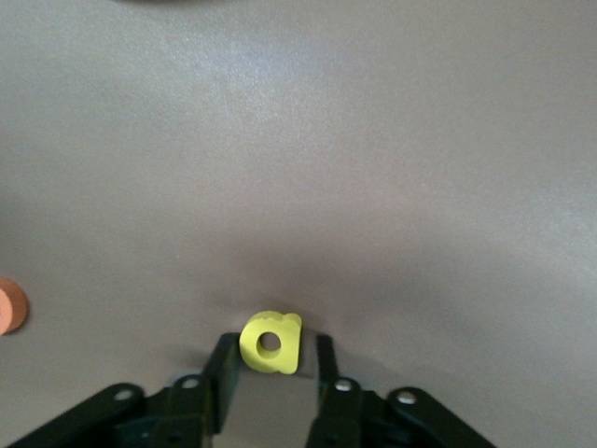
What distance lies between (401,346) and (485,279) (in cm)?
4.5

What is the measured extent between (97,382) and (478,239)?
17.9cm

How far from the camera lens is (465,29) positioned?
0.139 meters

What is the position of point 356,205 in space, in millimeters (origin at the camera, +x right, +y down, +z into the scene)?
(23, -8, 149)

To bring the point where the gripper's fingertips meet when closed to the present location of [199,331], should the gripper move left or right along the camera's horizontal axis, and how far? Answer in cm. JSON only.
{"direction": "left", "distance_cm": 3.4}

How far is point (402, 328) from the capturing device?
0.155 m

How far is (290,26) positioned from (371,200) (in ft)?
0.249

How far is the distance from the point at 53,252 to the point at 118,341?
48 mm

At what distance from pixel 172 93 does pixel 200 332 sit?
0.333 ft

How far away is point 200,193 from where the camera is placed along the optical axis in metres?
0.151

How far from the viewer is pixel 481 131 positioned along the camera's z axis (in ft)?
0.471

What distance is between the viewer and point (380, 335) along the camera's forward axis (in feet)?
0.509

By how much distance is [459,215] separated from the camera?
5.82 inches

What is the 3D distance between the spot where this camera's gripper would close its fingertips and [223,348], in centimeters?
3.0

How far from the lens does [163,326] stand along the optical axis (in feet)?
0.519

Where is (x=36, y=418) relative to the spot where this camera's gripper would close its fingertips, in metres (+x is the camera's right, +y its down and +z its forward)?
(-0.112, 0.030, 0.002)

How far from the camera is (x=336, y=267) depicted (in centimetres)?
15.2

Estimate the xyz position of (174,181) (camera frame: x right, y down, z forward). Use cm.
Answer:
(-5.3, -1.8, 15.0)

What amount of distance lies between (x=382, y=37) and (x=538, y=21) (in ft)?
0.196

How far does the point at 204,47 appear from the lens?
0.470ft

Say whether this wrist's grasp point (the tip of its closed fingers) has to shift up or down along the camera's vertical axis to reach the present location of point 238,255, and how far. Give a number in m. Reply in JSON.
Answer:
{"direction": "up", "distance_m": 0.047}

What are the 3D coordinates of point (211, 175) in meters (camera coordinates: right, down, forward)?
(-0.037, -0.021, 0.149)
